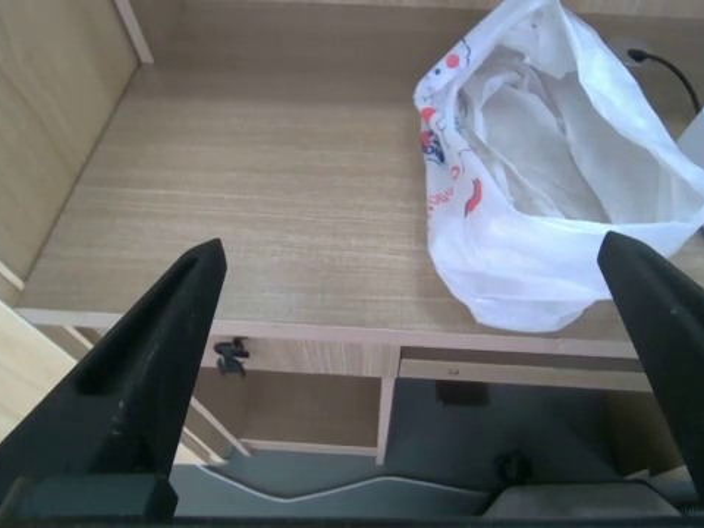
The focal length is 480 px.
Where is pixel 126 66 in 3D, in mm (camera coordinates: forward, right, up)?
(533, -245, 215)

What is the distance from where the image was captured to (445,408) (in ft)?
3.392

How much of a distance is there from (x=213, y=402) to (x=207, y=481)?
1.049 feet

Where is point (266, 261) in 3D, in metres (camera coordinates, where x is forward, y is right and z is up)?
(0.405, -0.071, 0.001)

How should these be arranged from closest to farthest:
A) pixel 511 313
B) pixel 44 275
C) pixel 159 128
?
pixel 511 313 < pixel 44 275 < pixel 159 128

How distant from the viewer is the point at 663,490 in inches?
35.75

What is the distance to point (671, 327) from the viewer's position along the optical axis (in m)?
0.094

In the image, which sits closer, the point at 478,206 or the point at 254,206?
the point at 478,206

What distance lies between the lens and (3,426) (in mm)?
773

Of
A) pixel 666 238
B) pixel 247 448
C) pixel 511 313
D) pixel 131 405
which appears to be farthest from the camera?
pixel 247 448

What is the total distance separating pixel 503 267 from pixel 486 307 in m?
0.045

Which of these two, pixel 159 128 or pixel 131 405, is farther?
pixel 159 128

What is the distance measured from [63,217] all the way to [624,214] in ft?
1.582

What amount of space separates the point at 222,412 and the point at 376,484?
367mm

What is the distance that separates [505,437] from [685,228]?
0.812m

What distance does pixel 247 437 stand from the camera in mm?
890

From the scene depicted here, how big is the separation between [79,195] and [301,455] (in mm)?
723

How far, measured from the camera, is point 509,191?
0.446 meters

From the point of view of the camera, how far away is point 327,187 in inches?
17.75

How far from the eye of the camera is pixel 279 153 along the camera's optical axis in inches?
18.75

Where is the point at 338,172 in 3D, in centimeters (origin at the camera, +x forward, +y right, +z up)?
(46.2, -1.3, 8.7)

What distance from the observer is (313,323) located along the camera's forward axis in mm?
371
